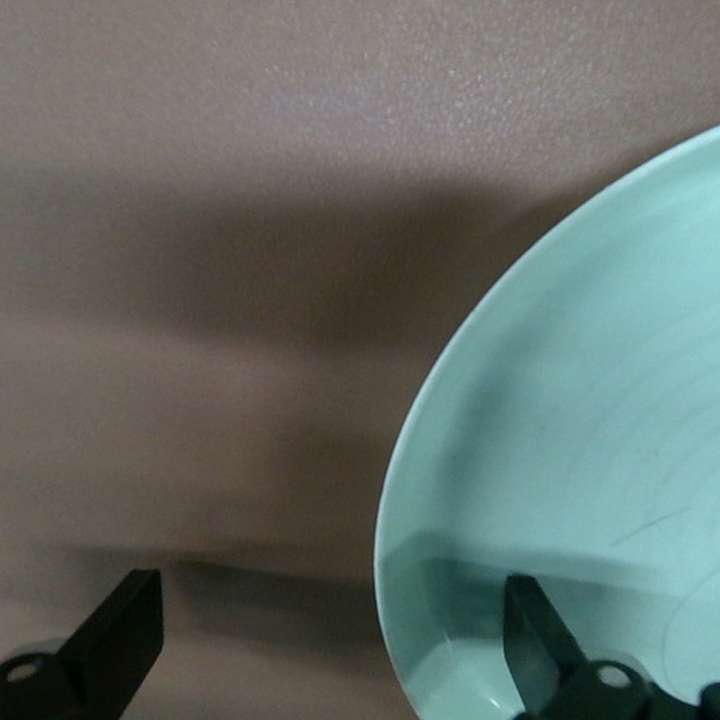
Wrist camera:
<question>fingertips to the pale mint-green plate at column 624, row 435, full move in tool frame pls
A) right 6.8 centimetres, then down 4.9 centimetres, then back 2.9 centimetres B) left 6.8 centimetres, then up 4.9 centimetres, then back 2.9 centimetres C) left 6.8 centimetres, then down 4.9 centimetres, then back 2.9 centimetres D) right 6.8 centimetres, then up 4.9 centimetres, then back 2.9 centimetres</question>
<answer>D</answer>
